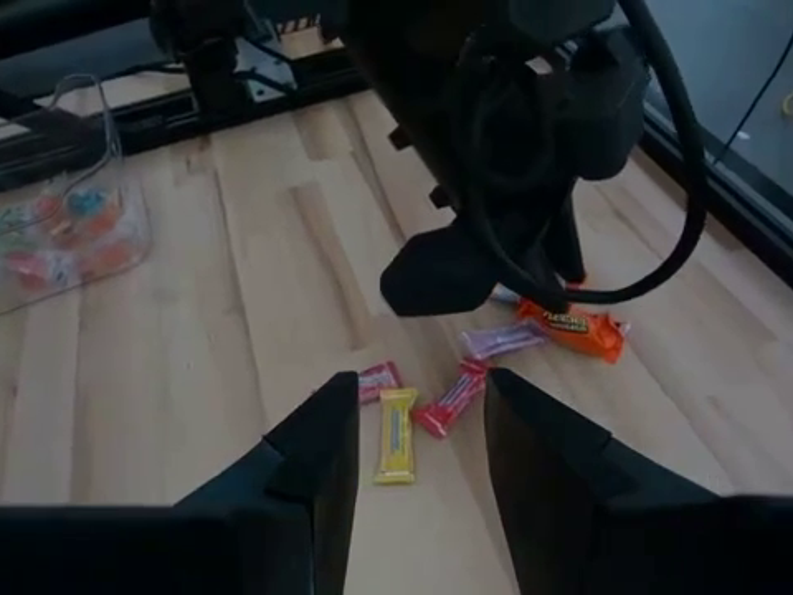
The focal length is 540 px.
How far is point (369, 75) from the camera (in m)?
0.262
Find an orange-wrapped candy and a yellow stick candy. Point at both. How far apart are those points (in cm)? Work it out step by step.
Orange-wrapped candy: pixel (590, 333), depth: about 36.4 cm
Yellow stick candy: pixel (395, 473), depth: about 33.3 cm
Difference across the image: about 15.9 cm
Depth difference = 36.4 - 33.3 = 3.1 cm
Distance = sqrt(difference across the image^2 + depth difference^2) = sqrt(15.9^2 + 3.1^2) = 16.2 cm
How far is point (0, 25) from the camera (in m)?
0.725
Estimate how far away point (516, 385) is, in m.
0.095
